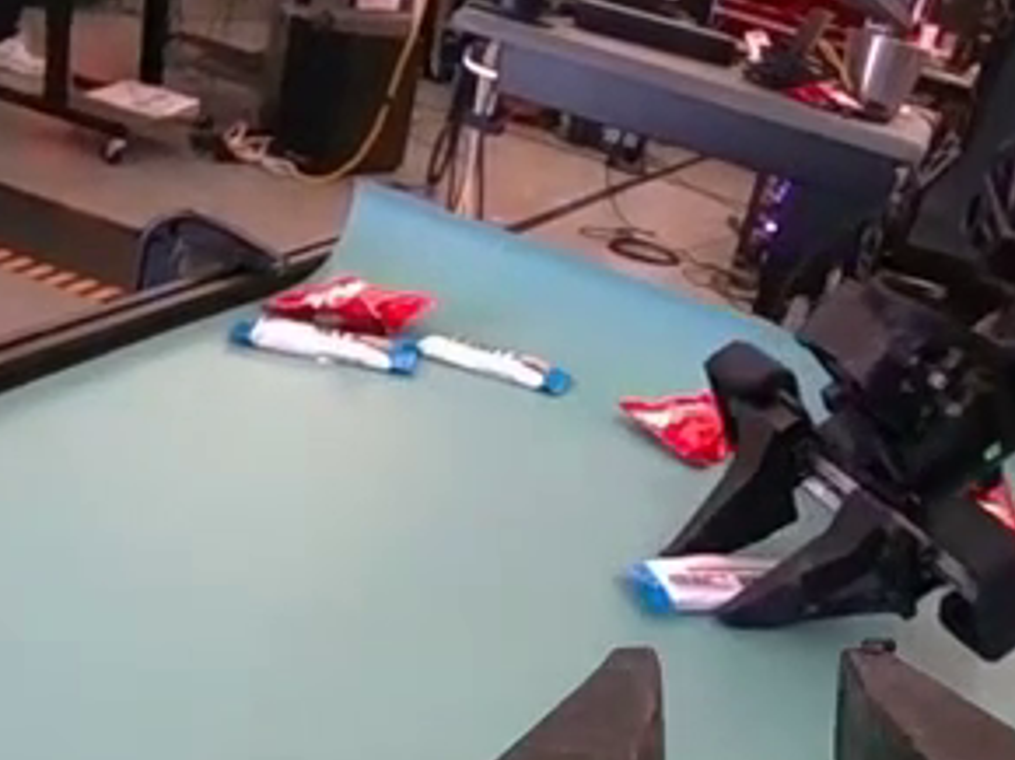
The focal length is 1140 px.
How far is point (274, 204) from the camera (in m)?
3.858
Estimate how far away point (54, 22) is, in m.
3.886
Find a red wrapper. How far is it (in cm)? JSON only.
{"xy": [348, 306], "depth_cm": 64.9}
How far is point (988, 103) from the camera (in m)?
0.628
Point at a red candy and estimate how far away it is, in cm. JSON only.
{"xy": [684, 418], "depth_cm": 62.3}
